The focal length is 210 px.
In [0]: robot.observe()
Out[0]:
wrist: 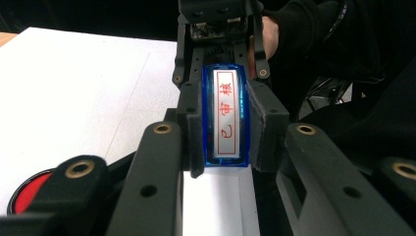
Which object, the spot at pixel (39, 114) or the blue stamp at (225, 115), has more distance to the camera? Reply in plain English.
Comparing how far the spot at pixel (39, 114) and the blue stamp at (225, 115) are from the camera, the farther is the spot at pixel (39, 114).
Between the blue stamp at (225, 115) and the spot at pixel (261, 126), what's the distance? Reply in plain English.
The spot at pixel (261, 126) lies at a distance from the blue stamp at (225, 115) of about 26mm.
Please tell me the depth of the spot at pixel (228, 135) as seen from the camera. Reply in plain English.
The distance from the camera to the spot at pixel (228, 135) is 113mm.
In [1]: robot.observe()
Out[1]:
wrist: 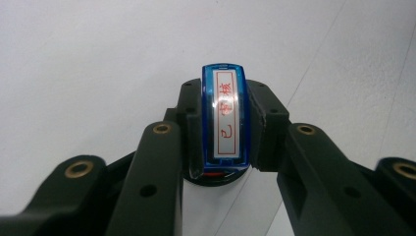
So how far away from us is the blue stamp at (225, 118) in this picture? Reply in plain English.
Seen from the camera, the blue stamp at (225, 118) lies at a depth of 100mm.
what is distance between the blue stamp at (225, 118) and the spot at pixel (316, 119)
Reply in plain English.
distance from the blue stamp at (225, 118) to the spot at pixel (316, 119) is roughly 128mm
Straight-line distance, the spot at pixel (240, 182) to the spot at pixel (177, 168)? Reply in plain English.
The spot at pixel (240, 182) and the spot at pixel (177, 168) are 107mm apart.
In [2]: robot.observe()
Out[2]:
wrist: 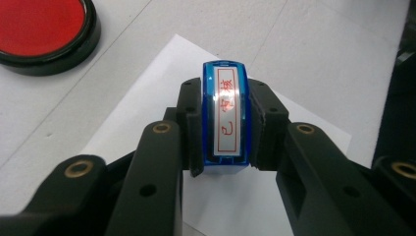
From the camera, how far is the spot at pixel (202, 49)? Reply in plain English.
The camera is separated from the spot at pixel (202, 49) by 156mm.
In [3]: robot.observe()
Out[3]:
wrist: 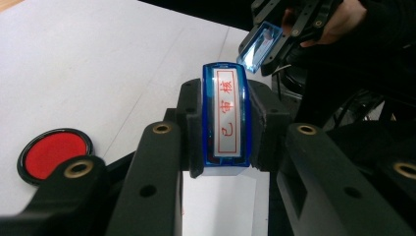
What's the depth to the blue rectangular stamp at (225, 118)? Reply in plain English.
Seen from the camera, the blue rectangular stamp at (225, 118) lies at a depth of 99mm.
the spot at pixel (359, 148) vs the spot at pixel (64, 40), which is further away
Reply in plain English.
Between the spot at pixel (359, 148) and the spot at pixel (64, 40), the one lying at greater depth is the spot at pixel (64, 40).
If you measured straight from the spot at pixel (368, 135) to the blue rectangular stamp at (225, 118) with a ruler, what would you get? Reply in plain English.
In the real scene, the spot at pixel (368, 135) and the blue rectangular stamp at (225, 118) are separated by 305mm, point to point.
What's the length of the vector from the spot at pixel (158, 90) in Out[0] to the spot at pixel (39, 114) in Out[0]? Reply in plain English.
Between the spot at pixel (158, 90) in Out[0] and the spot at pixel (39, 114) in Out[0], the distance is 187mm.
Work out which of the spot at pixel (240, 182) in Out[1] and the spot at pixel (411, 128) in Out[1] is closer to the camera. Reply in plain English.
Checking the spot at pixel (240, 182) in Out[1] against the spot at pixel (411, 128) in Out[1], the one with less depth is the spot at pixel (240, 182) in Out[1].
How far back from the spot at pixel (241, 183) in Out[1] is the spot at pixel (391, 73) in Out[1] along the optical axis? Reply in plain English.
The spot at pixel (391, 73) in Out[1] is more remote from the camera than the spot at pixel (241, 183) in Out[1] by 76mm.
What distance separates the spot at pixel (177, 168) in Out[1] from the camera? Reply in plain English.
The depth at the spot at pixel (177, 168) in Out[1] is 61mm.
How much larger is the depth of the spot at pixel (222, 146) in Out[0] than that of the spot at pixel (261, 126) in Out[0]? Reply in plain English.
Subtracting the depth of the spot at pixel (261, 126) in Out[0] from that of the spot at pixel (222, 146) in Out[0] gives 22mm.
